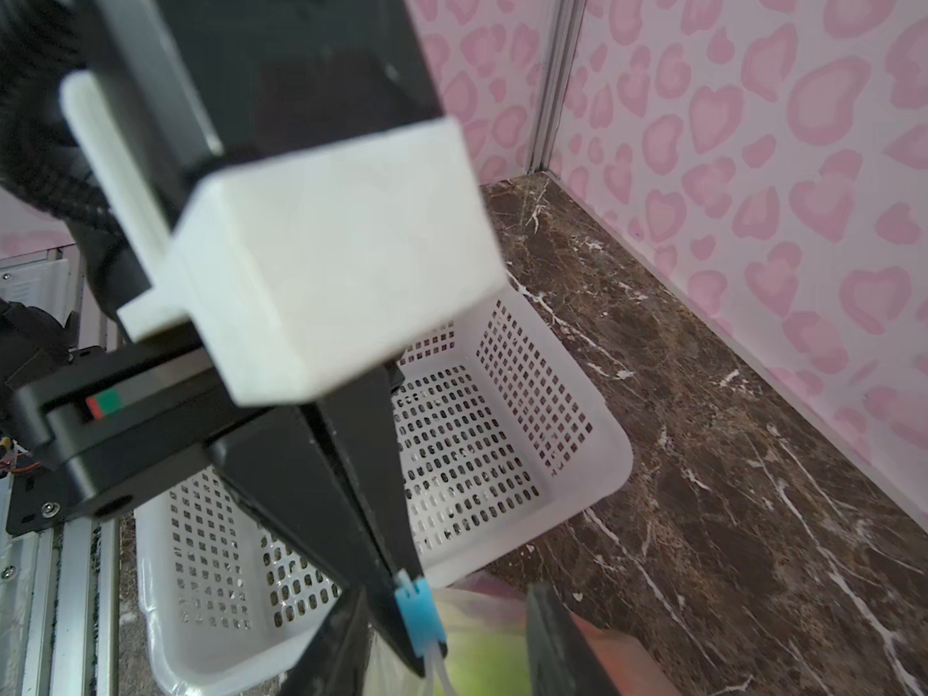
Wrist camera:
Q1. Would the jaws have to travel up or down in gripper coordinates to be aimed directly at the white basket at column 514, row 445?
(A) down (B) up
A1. A

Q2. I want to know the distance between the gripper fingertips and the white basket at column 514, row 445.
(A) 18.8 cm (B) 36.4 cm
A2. B

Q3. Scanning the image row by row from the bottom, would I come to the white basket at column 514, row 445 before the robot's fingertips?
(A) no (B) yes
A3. A

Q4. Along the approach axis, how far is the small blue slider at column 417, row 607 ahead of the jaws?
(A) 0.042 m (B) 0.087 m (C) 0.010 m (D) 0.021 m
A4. C

